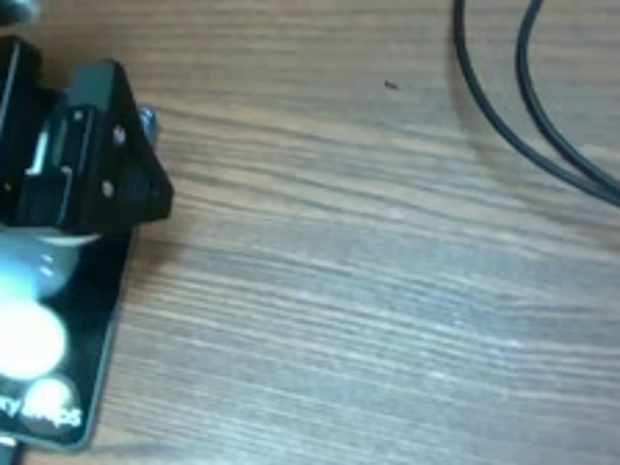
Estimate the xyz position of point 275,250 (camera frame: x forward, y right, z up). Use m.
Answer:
(0.417, -0.017, -0.008)

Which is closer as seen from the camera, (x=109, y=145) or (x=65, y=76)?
(x=109, y=145)

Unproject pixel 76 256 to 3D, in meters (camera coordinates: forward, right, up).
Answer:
(0.412, -0.110, -0.011)

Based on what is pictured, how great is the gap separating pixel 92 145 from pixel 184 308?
123 millimetres

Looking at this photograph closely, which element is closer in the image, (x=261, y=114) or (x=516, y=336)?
(x=516, y=336)

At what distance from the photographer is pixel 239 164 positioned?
16.90 inches

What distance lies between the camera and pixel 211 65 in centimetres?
44.4

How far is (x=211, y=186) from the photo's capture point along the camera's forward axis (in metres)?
0.426

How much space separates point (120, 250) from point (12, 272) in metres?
0.053

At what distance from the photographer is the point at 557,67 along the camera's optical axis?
17.32 inches

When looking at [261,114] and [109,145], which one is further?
[261,114]

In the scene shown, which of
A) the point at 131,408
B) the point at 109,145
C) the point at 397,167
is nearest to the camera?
the point at 109,145

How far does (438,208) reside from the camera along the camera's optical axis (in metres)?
0.422

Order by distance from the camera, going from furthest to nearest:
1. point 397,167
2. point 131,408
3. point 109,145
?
point 397,167 → point 131,408 → point 109,145

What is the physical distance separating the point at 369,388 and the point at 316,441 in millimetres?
32

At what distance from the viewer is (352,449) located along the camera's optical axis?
39.4 centimetres

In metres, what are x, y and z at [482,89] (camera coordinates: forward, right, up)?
(0.437, 0.077, 0.066)

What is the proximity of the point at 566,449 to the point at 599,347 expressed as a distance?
0.045 m

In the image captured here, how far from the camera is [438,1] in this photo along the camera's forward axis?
0.451 meters

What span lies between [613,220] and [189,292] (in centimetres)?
18.4

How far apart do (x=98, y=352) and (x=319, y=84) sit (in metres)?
0.165

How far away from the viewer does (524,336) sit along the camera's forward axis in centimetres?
40.6

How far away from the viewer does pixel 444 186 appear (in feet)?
1.394
